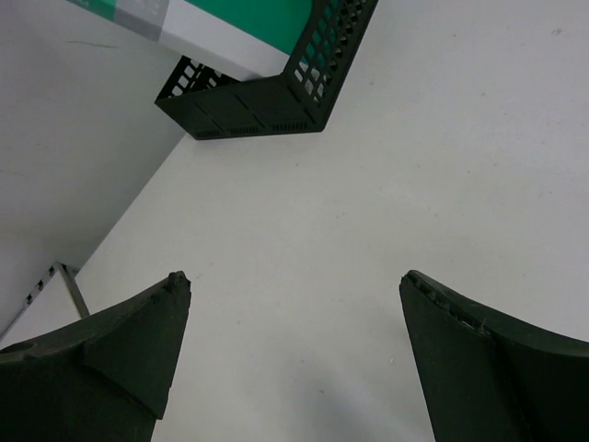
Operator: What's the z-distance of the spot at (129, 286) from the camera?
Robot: Around 48.8 cm.
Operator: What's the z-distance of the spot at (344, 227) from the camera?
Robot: Around 34.6 cm.
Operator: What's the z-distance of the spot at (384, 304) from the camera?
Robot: Around 29.0 cm.
